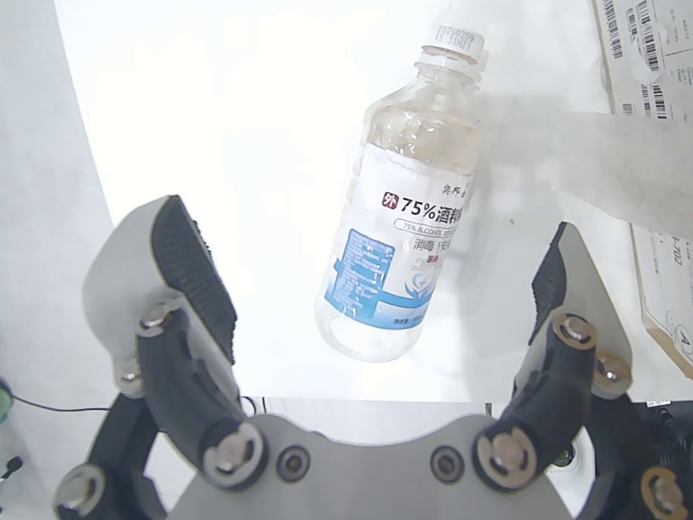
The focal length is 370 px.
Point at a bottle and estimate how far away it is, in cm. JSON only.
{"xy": [409, 192], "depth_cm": 17.0}
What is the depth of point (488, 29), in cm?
20.2
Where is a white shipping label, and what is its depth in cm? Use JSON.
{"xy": [665, 11], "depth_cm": 13.0}
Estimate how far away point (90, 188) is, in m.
1.01
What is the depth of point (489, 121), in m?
0.21
